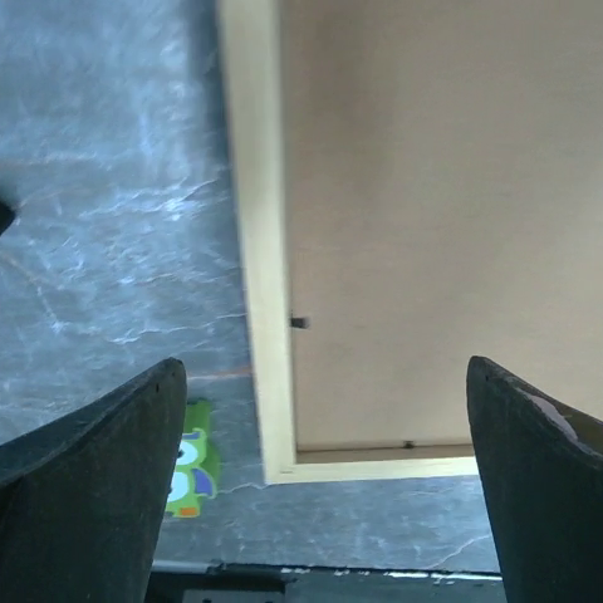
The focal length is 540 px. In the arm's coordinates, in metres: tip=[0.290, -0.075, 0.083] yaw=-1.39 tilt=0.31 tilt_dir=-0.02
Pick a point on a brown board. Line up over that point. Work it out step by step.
Brown board: at (572, 162)
Going straight down, the gripper lands at: (313, 244)
Gap right in the picture ≈ 0.096 m
Gap up in the picture ≈ 0.031 m
Picture right, in the arm's axes = (cos(yaw), sin(yaw)) = (cos(-1.39), sin(-1.39)) = (0.180, -0.984)
Picture up, in the arm's axes = (-sin(yaw), cos(yaw)) = (0.984, 0.180)
Move = gap right · picture right + gap up · picture up = 0.096 · (0.180, -0.984) + 0.031 · (0.984, 0.180) = (0.048, -0.089) m
Target = tip + move = (0.290, -0.075) + (0.048, -0.089) = (0.338, -0.164) m
Length of the move = √(0.048² + (-0.089)²) = 0.101 m
Lined up already (within 0.02 m)? 0.101 ≥ 0.02, so no
